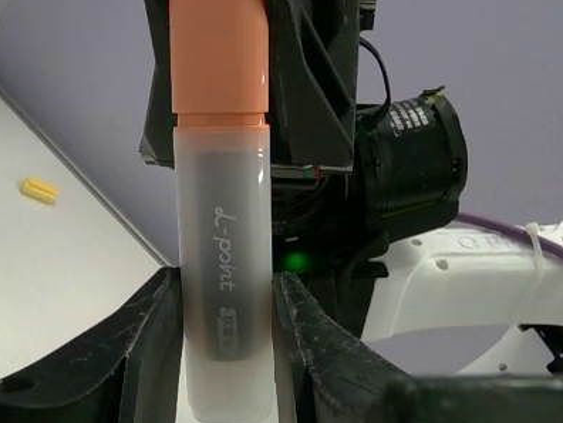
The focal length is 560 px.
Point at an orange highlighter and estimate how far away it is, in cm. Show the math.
Location: (219, 20)
Endpoints: (176, 181), (269, 179)
Span in pixels = √((269 - 176)² + (181 - 179)²) = 93 px
Physical span ≈ 2.3 cm
Distance from the camera = focal length · physical span / span in pixels = 560 · 2.3 / 93 = 13.8 cm
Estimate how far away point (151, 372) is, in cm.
10.0
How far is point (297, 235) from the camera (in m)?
0.305
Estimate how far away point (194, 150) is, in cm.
13.7
